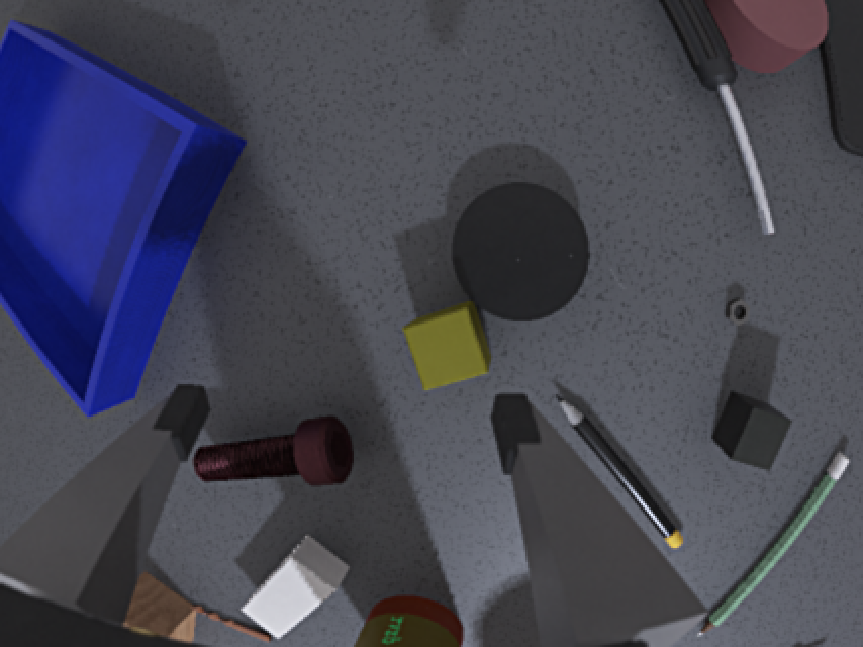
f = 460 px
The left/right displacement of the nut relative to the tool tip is 6 inches right.
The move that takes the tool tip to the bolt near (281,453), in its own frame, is 2 inches left, 3 inches down and 2 inches forward.
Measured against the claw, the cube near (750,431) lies right.
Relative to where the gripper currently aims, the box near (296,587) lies 2 inches left and 6 inches down.
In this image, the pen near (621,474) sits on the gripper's right.
